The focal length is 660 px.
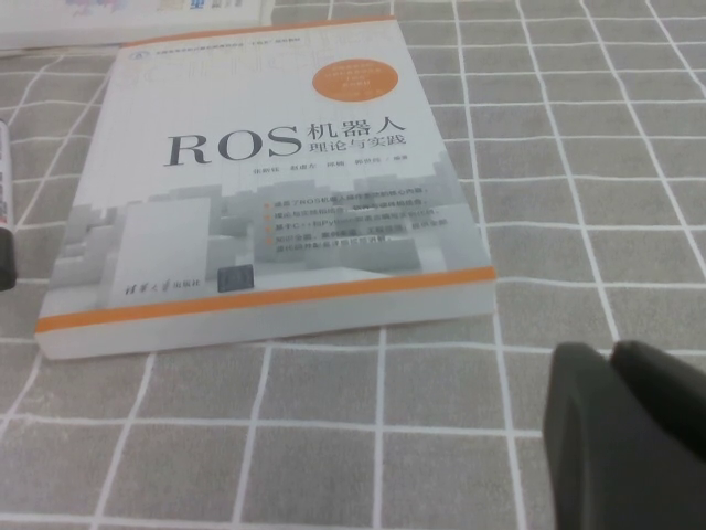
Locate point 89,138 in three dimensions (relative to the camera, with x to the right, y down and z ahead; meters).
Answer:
(-0.151, -0.080, 0.399)

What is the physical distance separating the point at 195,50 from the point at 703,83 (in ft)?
1.04

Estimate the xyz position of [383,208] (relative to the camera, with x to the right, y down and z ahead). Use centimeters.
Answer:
(1.8, -3.0, 30.5)

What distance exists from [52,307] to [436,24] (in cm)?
34.8

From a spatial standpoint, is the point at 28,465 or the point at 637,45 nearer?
the point at 28,465

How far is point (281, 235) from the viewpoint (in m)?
0.29

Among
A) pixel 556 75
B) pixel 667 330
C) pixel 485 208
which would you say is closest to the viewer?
pixel 667 330

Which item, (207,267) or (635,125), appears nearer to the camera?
(207,267)

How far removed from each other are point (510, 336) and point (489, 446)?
54 millimetres

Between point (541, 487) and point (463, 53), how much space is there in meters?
0.32

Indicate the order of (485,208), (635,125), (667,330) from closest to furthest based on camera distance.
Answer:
1. (667,330)
2. (485,208)
3. (635,125)

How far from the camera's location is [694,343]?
26.8 centimetres

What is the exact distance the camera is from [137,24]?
1.593ft

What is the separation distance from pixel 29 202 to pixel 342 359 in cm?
20.2

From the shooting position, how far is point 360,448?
24.2cm

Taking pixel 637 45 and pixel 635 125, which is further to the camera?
pixel 637 45

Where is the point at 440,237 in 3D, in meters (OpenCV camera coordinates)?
(0.042, -0.015, 0.289)

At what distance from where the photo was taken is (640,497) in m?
0.07

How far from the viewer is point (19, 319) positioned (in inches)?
11.71

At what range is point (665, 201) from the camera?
33.4 centimetres

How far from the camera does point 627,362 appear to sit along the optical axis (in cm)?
10.4

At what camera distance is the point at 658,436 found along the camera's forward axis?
0.272 feet

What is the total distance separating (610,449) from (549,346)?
0.650ft
